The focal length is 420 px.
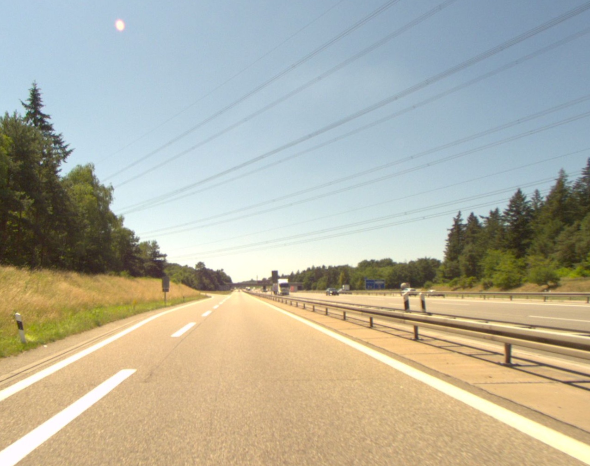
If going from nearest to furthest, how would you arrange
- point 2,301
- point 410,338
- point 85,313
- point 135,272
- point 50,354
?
point 50,354
point 410,338
point 2,301
point 85,313
point 135,272

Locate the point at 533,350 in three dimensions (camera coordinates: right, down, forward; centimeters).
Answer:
(356, 186, 706)

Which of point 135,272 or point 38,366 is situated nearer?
point 38,366

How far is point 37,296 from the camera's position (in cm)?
1896

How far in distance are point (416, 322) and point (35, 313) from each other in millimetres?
14816

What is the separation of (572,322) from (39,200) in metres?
35.6

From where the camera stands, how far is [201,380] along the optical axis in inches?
291

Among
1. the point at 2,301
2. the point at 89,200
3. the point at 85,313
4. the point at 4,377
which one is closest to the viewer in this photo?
the point at 4,377

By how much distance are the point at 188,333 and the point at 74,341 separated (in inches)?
171

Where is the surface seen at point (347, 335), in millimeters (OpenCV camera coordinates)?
(1575, 3427, 14167)

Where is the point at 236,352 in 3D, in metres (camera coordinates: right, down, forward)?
(-1.58, 3.06, 10.45)

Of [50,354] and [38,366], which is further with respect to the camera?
[50,354]

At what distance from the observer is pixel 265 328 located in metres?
16.9

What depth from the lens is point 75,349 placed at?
446 inches

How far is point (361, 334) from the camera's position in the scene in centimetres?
1425

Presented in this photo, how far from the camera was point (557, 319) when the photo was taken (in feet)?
63.1

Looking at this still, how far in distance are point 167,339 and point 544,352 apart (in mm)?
10656

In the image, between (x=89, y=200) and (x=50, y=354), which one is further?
(x=89, y=200)

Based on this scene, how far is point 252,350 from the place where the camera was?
436 inches

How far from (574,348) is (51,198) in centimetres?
4158

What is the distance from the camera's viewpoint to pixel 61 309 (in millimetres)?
17951

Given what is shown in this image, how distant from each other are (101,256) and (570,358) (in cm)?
5540

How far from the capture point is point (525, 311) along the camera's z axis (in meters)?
24.3
